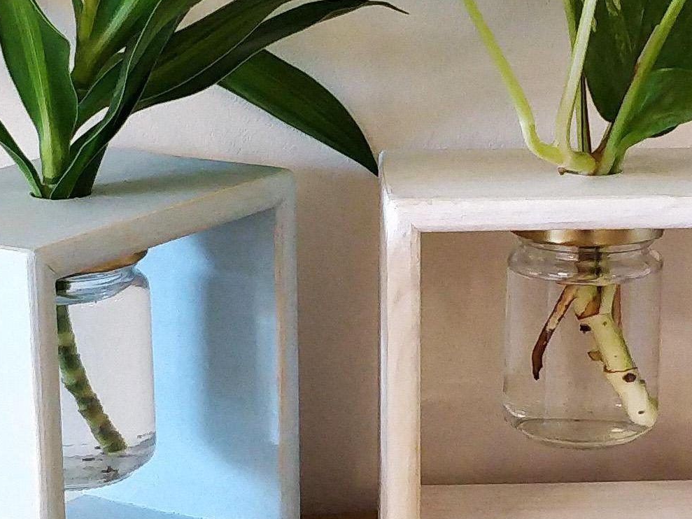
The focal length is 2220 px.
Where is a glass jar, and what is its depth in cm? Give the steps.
Position in the image: (104, 374)
Edge pixels: (101, 487), (108, 267)
Apparent span = √((108 - 101)² + (487 - 267)²) = 220 px
True span ≈ 6.6 cm
Distance from the camera = focal length × true span / apparent span = 2220 × 6.6 / 220 = 66.6 cm
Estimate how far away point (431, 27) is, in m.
0.742
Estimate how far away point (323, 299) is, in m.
0.751
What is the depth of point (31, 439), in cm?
60.8
